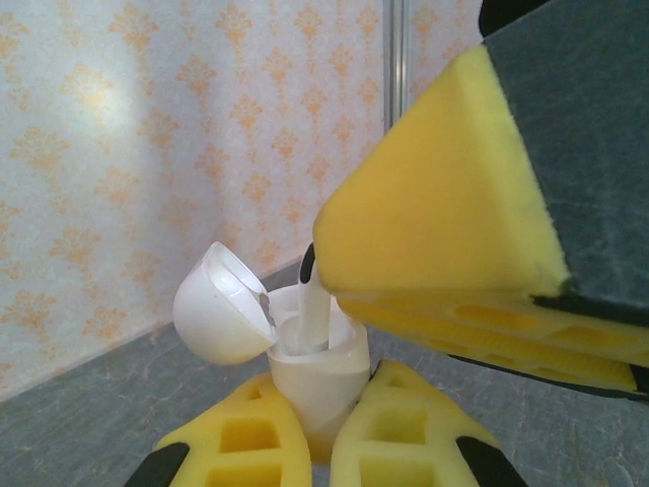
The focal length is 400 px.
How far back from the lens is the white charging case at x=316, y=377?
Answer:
Around 7.4 cm.
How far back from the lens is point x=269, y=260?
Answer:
Around 74.3 cm.
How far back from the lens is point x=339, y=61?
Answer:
Around 72.5 cm.
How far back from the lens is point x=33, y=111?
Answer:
Around 45.1 cm.
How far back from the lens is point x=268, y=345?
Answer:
Around 7.4 cm.
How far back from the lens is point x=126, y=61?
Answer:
Around 49.9 cm.
